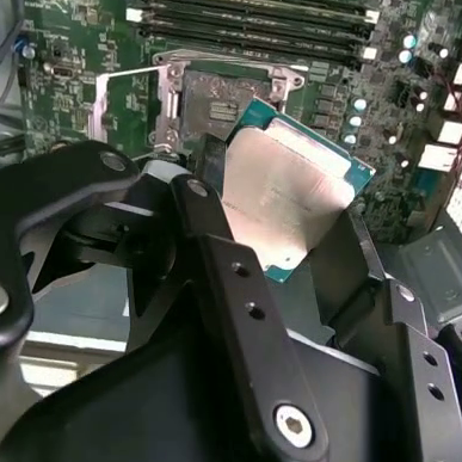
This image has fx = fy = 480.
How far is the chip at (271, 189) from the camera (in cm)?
15.6
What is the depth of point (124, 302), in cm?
29.2
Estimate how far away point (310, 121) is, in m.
0.34
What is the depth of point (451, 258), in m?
0.30
